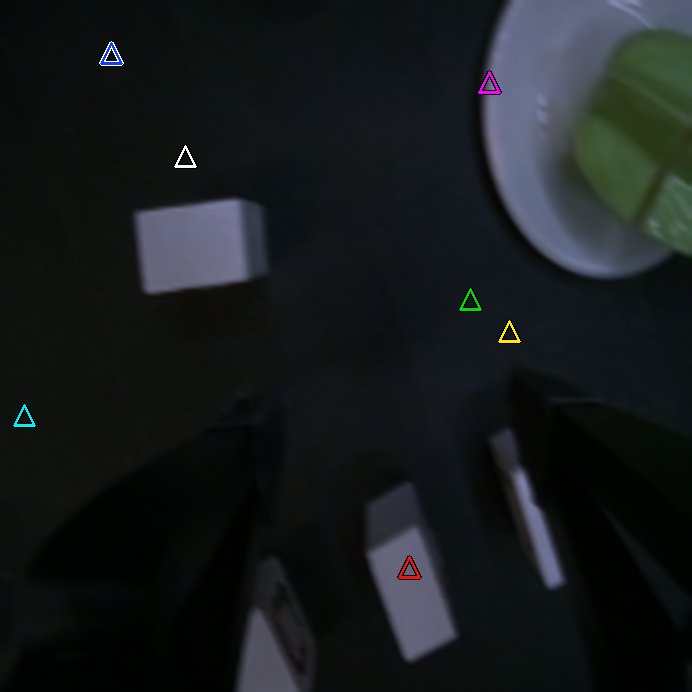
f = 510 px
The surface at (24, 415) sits 22.0 centimetres from the camera.
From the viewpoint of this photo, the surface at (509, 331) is 20.7 centimetres away.
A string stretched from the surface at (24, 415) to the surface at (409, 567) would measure 16.6 centimetres.
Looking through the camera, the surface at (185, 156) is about 20.8 centimetres away.
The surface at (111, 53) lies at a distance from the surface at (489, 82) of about 15.0 centimetres.
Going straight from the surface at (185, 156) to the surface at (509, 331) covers 14.2 centimetres.
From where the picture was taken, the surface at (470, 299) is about 20.7 centimetres away.
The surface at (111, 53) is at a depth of 20.6 centimetres.
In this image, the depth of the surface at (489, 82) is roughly 18.8 centimetres.
